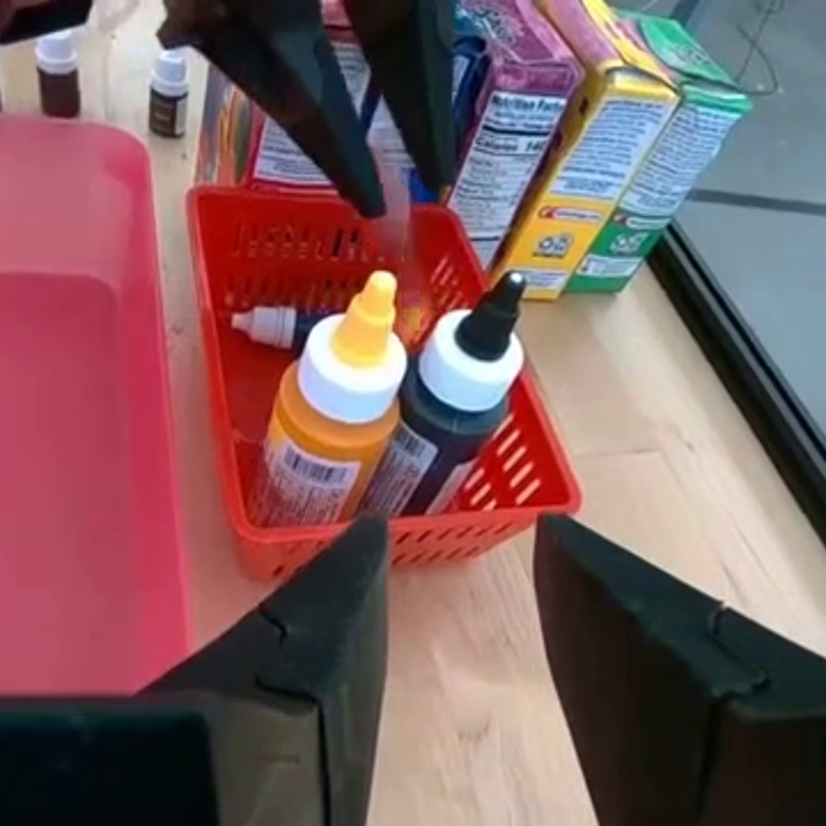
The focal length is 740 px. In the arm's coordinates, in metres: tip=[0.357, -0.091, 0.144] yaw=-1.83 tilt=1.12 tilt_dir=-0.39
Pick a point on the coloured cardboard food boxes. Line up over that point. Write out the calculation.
Coloured cardboard food boxes: at (590, 127)
Going straight down, the gripper lands at: (294, 810)
Offset right in the picture ~ 0.084 m
Offset up in the picture ~ 0.234 m
Picture right, in the arm's axes = (cos(yaw), sin(yaw)) = (cos(-1.83), sin(-1.83)) = (-0.256, -0.967)
Picture up, in the arm's axes = (-sin(yaw), cos(yaw)) = (0.967, -0.256)
Move = offset right * picture right + offset up * picture up = 0.084 * (-0.256, -0.967) + 0.234 * (0.967, -0.256) = (0.205, -0.141) m
New position = tip + move = (0.357, -0.091) + (0.205, -0.141) = (0.562, -0.232) m
Length of the move = sqrt(0.205**2 + (-0.141)**2) = 0.249 m
Already lined up (within 0.02 m)? 0.249 >= 0.02, so no
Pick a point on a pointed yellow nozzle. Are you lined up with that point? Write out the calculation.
Pointed yellow nozzle: at (368, 324)
Going straight down, the gripper lands at: (294, 810)
Offset right in the picture ~ -0.007 m, after correcting for the viewing angle (in raw pixels, the point is right of the landing spot)
Offset up in the picture ~ 0.084 m
Picture right, in the arm's axes = (cos(yaw), sin(yaw)) = (cos(-1.83), sin(-1.83)) = (-0.256, -0.967)
Picture up, in the arm's axes = (-sin(yaw), cos(yaw)) = (0.967, -0.256)
Move = offset right * picture right + offset up * picture up = -0.007 * (-0.256, -0.967) + 0.084 * (0.967, -0.256) = (0.083, -0.015) m
New position = tip + move = (0.357, -0.091) + (0.083, -0.015) = (0.440, -0.106) m
Length of the move = sqrt(0.083**2 + (-0.015)**2) = 0.084 m
Lined up (within 0.02 m)? 0.084 >= 0.02, so no
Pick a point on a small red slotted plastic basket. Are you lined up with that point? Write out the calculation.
Small red slotted plastic basket: at (503, 487)
Going straight down, the gripper lands at: (294, 810)
Offset right in the picture ~ 0.063 m
Offset up in the picture ~ 0.103 m
Picture right, in the arm's axes = (cos(yaw), sin(yaw)) = (cos(-1.83), sin(-1.83)) = (-0.256, -0.967)
Picture up, in the arm's axes = (-sin(yaw), cos(yaw)) = (0.967, -0.256)
Move = offset right * picture right + offset up * picture up = 0.063 * (-0.256, -0.967) + 0.103 * (0.967, -0.256) = (0.083, -0.087) m
New position = tip + move = (0.357, -0.091) + (0.083, -0.087) = (0.440, -0.178) m
Length of the move = sqrt(0.083**2 + (-0.087)**2) = 0.120 m
Lined up (within 0.02 m)? 0.120 >= 0.02, so no
